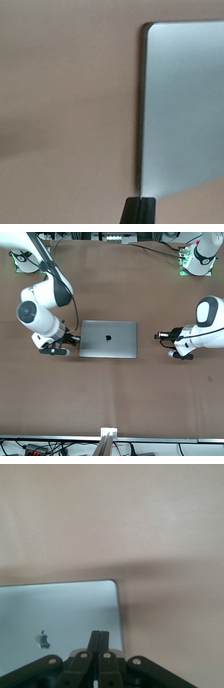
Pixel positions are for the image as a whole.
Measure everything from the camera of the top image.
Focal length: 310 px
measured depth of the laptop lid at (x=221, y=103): 36.2 centimeters
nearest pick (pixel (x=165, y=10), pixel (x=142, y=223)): pixel (x=142, y=223)
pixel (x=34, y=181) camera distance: 30.9 centimeters
